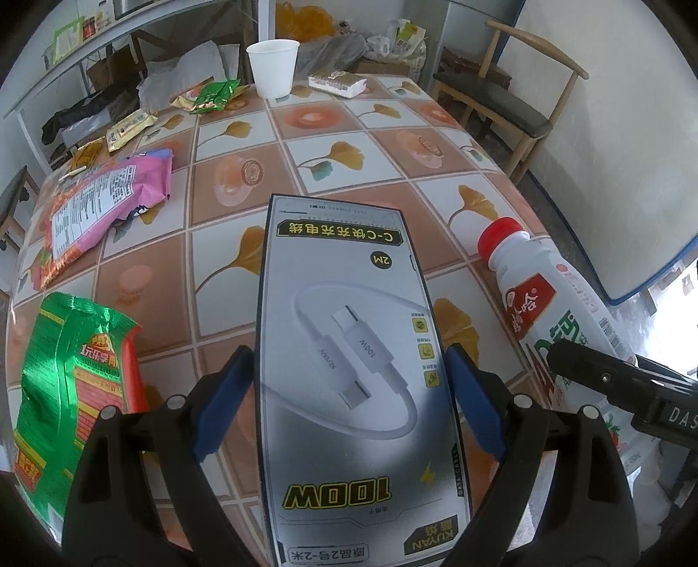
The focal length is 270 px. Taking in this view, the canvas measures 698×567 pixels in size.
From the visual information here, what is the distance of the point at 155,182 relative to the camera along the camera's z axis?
7.01 inches

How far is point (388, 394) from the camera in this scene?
9.4 cm

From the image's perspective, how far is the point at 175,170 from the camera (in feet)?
0.72

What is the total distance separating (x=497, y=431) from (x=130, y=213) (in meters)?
0.29

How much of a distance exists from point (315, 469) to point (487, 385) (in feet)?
0.21

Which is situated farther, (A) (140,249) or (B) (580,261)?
(B) (580,261)

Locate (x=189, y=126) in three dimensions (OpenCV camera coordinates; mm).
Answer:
(-217, -203, 270)

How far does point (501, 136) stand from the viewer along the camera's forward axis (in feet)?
4.12

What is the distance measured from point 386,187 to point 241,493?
24.9cm

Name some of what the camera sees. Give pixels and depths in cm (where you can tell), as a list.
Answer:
- green snack bag (70, 379)
- tiled table (331, 174): 22.8 cm
- flat packet (336, 83): 31.0 cm
- grey cable box (349, 349)
- white paper cup (273, 67): 26.6 cm
- pink bag (96, 209)

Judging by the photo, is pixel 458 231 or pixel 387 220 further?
pixel 458 231

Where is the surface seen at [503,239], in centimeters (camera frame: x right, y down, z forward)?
(10.2, -2.6, 15.9)

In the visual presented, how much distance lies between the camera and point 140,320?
142mm

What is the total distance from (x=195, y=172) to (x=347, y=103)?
22.7cm

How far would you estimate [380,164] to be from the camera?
24.4 cm

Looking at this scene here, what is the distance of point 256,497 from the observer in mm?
100

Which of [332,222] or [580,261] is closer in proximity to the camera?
[332,222]

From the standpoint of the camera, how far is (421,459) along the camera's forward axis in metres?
0.08
